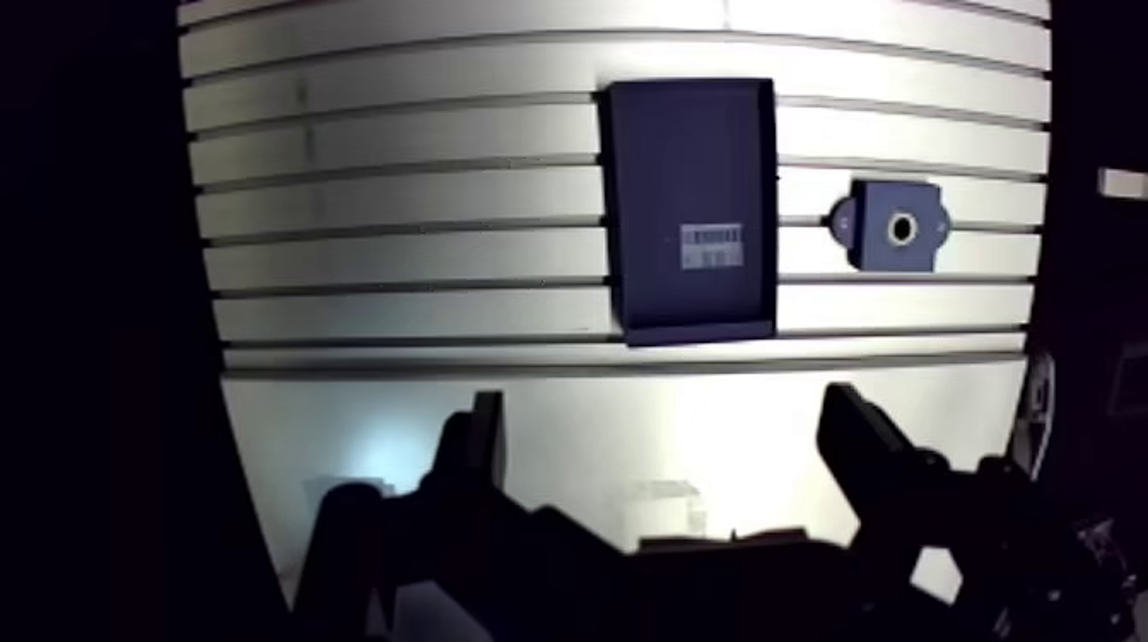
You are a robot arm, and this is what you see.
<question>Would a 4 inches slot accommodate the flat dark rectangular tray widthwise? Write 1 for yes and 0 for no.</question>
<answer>0</answer>
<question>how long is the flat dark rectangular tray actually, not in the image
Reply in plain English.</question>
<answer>Based on the photo, the length of the flat dark rectangular tray is estimated at 8.2 inches.</answer>
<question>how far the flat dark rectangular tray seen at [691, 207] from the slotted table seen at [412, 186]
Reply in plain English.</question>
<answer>The vector from the flat dark rectangular tray to the slotted table has a length of 8.8 inches.</answer>
